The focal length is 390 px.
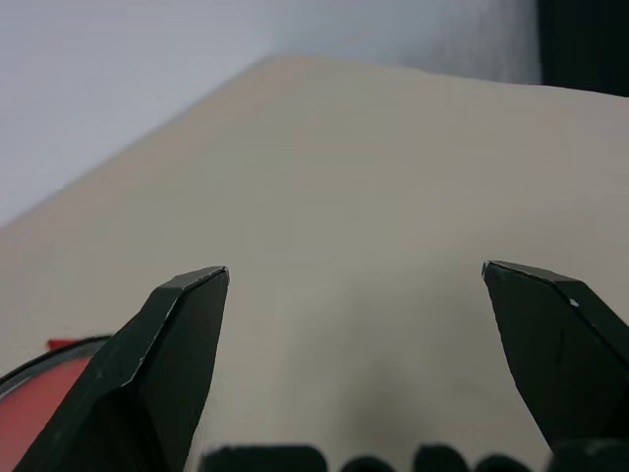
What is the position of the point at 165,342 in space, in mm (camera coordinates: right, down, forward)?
(-24, 18, 66)

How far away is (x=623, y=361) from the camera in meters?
0.060

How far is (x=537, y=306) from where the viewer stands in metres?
0.080

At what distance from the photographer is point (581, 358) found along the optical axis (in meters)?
0.067

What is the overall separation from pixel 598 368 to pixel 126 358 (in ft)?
0.253

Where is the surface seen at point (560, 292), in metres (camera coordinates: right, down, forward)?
(0.048, 0.011, 0.074)

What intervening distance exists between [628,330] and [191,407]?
3.10 inches

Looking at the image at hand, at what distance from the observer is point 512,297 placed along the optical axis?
90 millimetres

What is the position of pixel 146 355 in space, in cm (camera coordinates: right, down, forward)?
(-2.6, 1.9, 6.2)

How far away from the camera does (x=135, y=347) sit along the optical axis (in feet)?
0.208

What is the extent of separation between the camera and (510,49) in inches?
34.67

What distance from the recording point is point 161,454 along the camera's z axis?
0.207 ft

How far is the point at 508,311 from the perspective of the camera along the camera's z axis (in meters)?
0.092

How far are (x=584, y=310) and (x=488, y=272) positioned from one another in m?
0.033

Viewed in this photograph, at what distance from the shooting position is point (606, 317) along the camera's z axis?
6.8 cm
